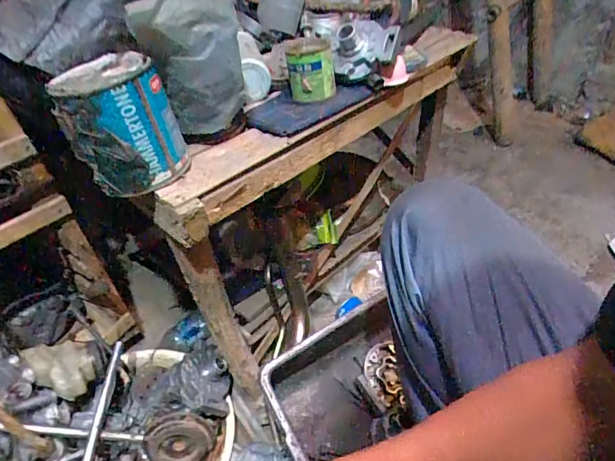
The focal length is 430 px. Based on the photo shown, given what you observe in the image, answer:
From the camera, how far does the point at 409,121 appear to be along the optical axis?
86.8 centimetres

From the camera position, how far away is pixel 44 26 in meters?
0.511

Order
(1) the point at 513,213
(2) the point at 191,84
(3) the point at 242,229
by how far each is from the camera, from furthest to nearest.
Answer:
1. (1) the point at 513,213
2. (3) the point at 242,229
3. (2) the point at 191,84

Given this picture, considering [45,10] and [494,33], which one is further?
[494,33]

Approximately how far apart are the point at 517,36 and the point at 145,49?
1341mm

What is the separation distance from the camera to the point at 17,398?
0.681 metres

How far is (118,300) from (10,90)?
436 mm

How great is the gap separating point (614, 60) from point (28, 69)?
161.8 cm

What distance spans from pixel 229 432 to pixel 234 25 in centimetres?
64.3

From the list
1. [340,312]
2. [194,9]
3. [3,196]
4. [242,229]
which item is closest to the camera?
[194,9]

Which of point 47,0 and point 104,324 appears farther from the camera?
point 104,324

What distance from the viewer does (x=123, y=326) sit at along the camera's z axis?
2.843 feet

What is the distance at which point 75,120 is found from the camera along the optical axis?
0.428 metres

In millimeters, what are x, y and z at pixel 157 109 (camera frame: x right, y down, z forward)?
(-163, -131, 461)

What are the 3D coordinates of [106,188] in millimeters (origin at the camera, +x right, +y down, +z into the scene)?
(-230, -48, 487)

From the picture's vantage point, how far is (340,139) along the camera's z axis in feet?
2.078

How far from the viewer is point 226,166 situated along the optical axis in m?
0.522

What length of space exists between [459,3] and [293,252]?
0.851 meters

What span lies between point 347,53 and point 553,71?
1.149m

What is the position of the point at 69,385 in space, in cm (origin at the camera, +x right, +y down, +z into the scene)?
(-39.8, 26.0, 71.4)

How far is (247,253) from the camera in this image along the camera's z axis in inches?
32.16

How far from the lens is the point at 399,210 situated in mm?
460

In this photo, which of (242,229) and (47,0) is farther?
(242,229)
